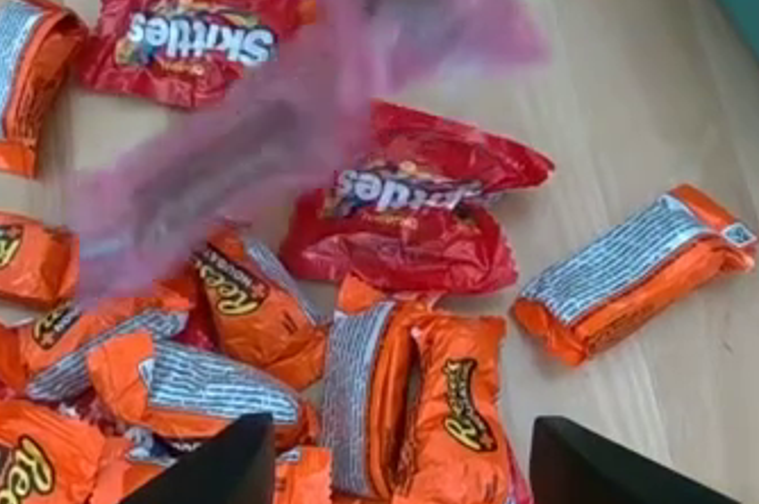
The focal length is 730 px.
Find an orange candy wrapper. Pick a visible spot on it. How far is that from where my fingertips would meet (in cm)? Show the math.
Where the fingertips would meet: at (409, 436), depth: about 10.9 cm
Orange candy wrapper: at (589, 303), depth: about 22.6 cm
Ahead = object depth - fingertip depth = 22.6 - 10.9 = 11.7 cm
Right of the fingertips: about 6.7 cm
Down from the fingertips: about -2.1 cm
Distance = sqrt(ahead^2 + right^2 + down^2) = sqrt(11.7^2 + 6.7^2 + (-2.1)^2) = 13.6 cm
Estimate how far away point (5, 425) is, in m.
0.23
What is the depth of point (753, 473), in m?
0.23
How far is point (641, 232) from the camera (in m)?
0.23
